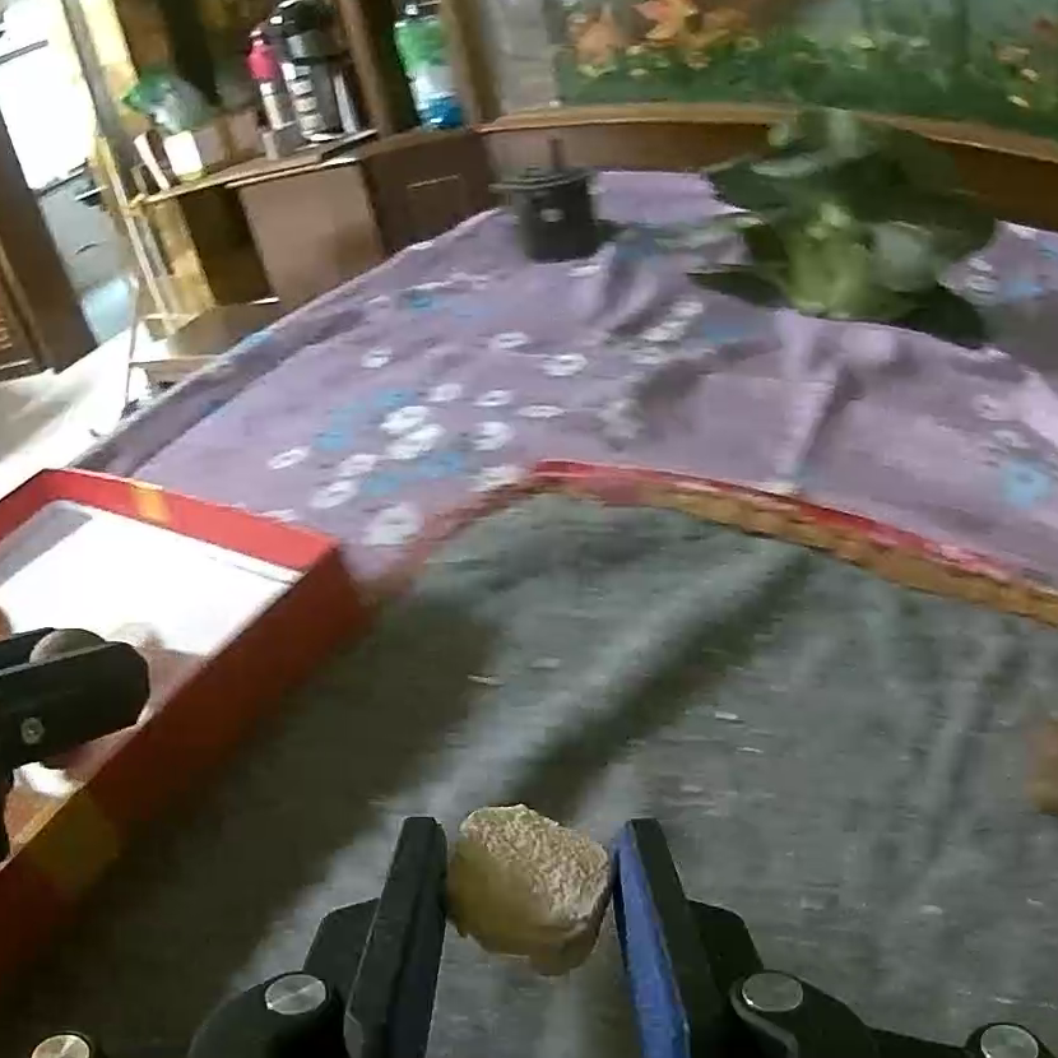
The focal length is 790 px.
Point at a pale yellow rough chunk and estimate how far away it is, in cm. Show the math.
Position in the image: (525, 882)
Opposite edges: (452, 853), (600, 921)
Apparent span = sqrt((600 - 452)^2 + (921 - 853)^2) = 163 px
Actual span ≈ 2.4 cm
Depth = focal length * actual span / apparent span = 790 * 2.4 / 163 = 11.6 cm
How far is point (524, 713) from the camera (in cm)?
22.3
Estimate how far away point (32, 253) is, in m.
2.848
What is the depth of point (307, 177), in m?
1.391
